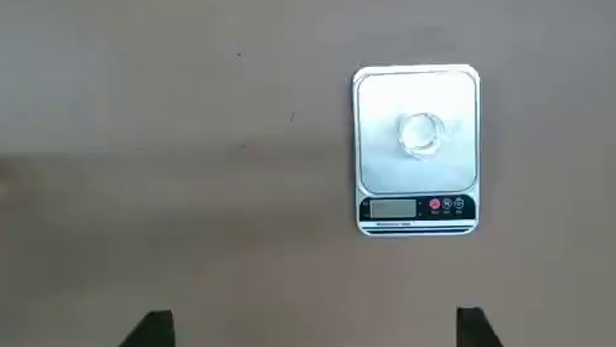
Q: Camera view: the white electronic scale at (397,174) left or right of the gripper?
A: Right, judging by the image.
Q: Along the gripper's forward direction, how far do the fingertips have left to the white electronic scale?
A: Still 40 centimetres.
